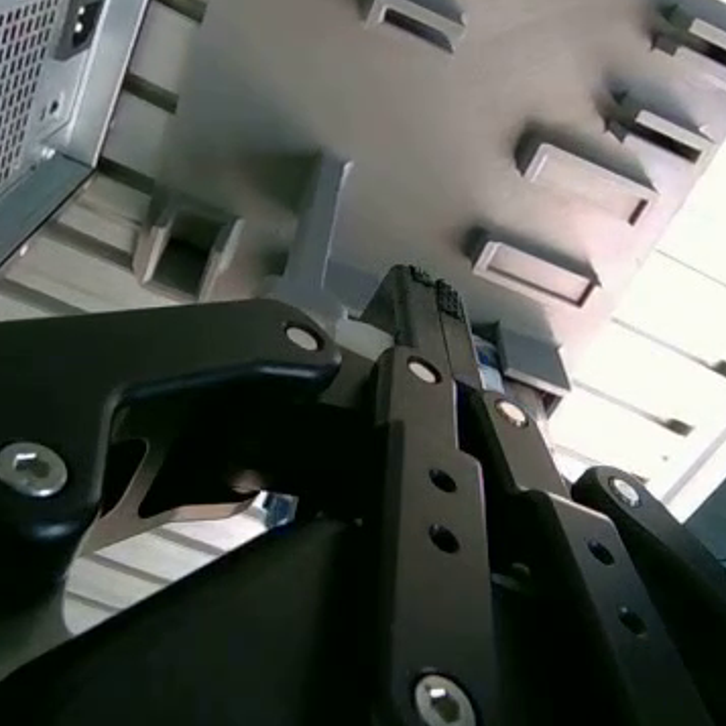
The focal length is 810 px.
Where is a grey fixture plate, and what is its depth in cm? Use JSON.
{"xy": [572, 37], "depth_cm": 31.7}
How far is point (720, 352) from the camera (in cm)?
39.9
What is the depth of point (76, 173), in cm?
33.7
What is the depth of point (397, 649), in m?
0.068
